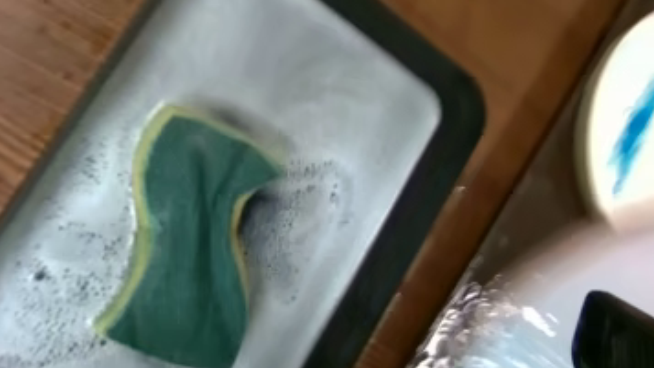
[request] is the green sponge @ <174, 315> more right than the gripper fingers
Write 1 for yes and 0 for no.
[reply] 0
[request] Along the gripper's forward direction, how far do the fingertips have left to the green sponge @ <174, 315>?
[reply] 5.4 inches or so.
